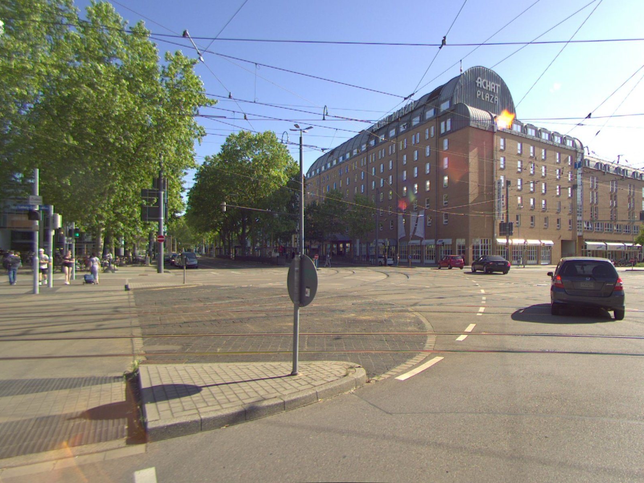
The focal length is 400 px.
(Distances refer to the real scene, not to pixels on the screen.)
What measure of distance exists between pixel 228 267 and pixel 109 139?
529 inches

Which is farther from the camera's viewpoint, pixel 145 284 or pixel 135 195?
pixel 135 195

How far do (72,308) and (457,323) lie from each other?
33.2 feet

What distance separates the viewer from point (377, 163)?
259 feet

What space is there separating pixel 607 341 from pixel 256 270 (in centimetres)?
2656

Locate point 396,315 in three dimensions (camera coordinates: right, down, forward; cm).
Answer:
(186, 175, 968)

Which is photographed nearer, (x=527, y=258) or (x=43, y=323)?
(x=43, y=323)

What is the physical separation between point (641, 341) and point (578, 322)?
5.56 feet

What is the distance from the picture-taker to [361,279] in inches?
857

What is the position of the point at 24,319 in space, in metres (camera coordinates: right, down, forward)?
(-6.80, 1.73, 9.55)

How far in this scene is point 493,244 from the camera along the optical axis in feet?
191

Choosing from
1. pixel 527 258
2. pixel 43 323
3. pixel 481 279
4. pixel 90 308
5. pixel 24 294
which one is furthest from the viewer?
pixel 527 258

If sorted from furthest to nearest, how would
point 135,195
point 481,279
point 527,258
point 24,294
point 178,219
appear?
point 178,219 > point 527,258 > point 135,195 > point 481,279 > point 24,294

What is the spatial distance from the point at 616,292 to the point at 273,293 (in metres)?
10.6

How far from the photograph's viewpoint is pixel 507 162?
60.1m

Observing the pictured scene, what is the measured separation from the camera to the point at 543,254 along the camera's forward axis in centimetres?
6495

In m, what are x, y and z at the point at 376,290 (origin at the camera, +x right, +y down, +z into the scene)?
(2.24, 1.91, 15.90)

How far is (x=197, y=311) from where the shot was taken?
1060cm

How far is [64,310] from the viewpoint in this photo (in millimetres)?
10949

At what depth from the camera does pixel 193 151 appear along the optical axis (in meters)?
35.3

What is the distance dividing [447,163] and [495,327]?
54962 millimetres

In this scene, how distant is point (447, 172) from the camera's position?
195 feet

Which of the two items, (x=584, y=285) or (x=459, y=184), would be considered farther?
(x=459, y=184)
